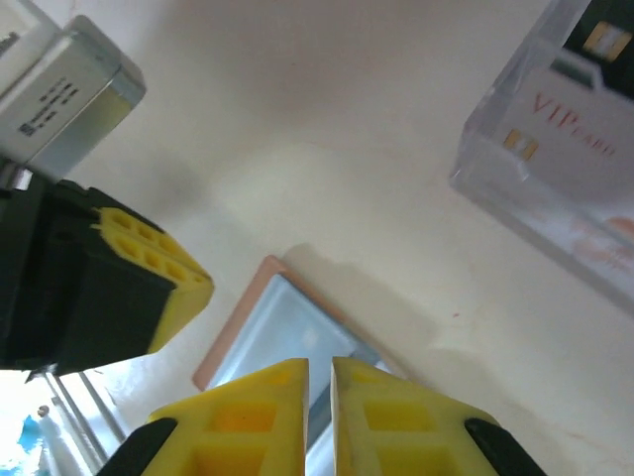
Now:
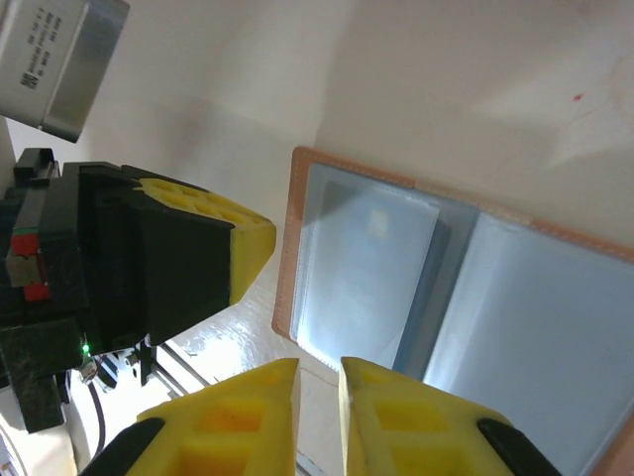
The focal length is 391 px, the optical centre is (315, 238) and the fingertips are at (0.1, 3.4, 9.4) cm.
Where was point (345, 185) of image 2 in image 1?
[295, 301]
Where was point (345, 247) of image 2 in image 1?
[280, 342]
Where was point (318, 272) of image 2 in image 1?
[252, 352]
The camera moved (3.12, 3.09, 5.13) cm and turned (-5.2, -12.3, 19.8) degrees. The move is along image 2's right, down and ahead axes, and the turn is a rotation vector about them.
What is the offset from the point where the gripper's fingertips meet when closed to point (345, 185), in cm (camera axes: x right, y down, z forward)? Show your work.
In image 1: (295, 301)
Lens distortion: small
With the camera's turn undone = (295, 301) rotated by (5.2, 12.3, -19.8) degrees = (394, 255)
Shift in y = 255 - 185 = 70 px
Pixels from centre = 255 - 238 = 17 px
Depth = (focal length × move down - pixels from centre × move ahead) / shift = (391 × 3.09 - 17 × 5.13) / 70 = (1208.19 - 87.21) / 70 = 1120.98 / 70 = 16.0 cm
Right of the camera = (x - centre x) × depth / focal length = (345 - 315) × 16.0 / 391 = 1.2 cm
Down from the camera = (y - centre y) × depth / focal length = (185 - 238) × 16.0 / 391 = -2.2 cm
From the fingertips = (right, down, depth) - fingertips = (1.2, -2.2, 16.0) - (0.1, 3.4, 9.4) = (1.1, -5.6, 6.6) cm
Between the fingers? no
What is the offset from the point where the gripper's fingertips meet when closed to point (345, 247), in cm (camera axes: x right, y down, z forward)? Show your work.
In image 1: (280, 342)
Lens distortion: small
With the camera's turn undone = (280, 342) rotated by (5.2, 12.3, -19.8) degrees = (394, 298)
Shift in y = 298 - 247 = 51 px
Pixels from centre = 298 - 238 = 60 px
Depth = (focal length × move down - pixels from centre × move ahead) / shift = (391 × 3.09 - 60 × 5.13) / 51 = (1208.19 - 307.8) / 51 = 900.39 / 51 = 17.7 cm
Right of the camera = (x - centre x) × depth / focal length = (345 - 315) × 17.7 / 391 = 1.4 cm
Down from the camera = (y - centre y) × depth / focal length = (247 - 238) × 17.7 / 391 = 0.4 cm
From the fingertips = (right, down, depth) - fingertips = (1.4, 0.4, 17.7) - (0.1, 3.4, 9.4) = (1.3, -3.0, 8.3) cm
Between the fingers? no
